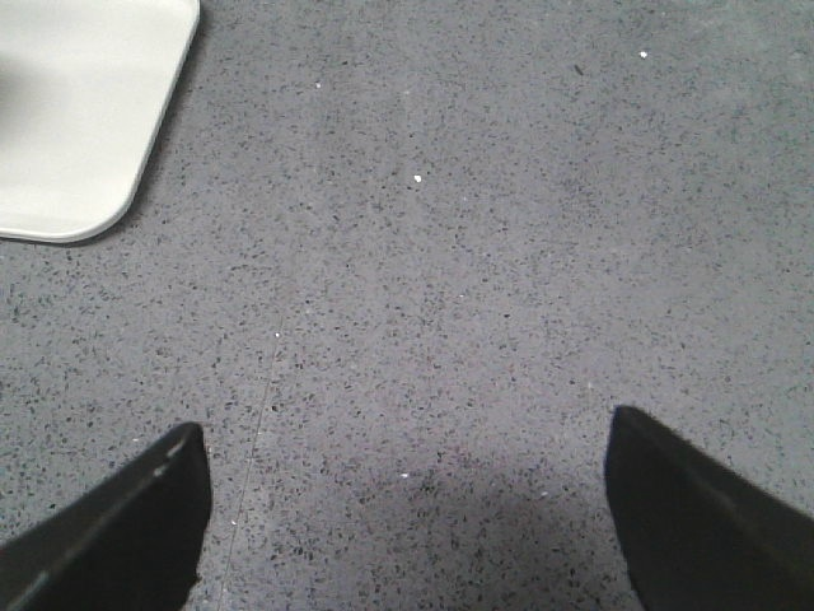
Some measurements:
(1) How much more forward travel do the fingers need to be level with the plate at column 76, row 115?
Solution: 29.7 cm.
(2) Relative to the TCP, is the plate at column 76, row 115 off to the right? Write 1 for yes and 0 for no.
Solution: 0
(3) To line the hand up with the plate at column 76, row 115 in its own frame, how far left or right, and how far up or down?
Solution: 20.3 cm left, 3.6 cm up.
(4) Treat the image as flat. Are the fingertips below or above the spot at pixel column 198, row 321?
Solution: Below.
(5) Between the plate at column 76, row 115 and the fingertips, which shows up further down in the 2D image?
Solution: The fingertips.
